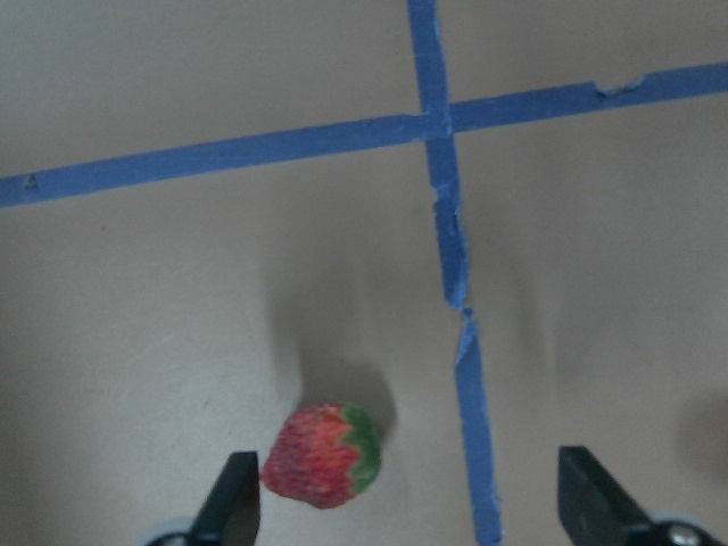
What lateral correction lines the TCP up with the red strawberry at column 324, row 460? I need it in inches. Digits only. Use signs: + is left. +1.0
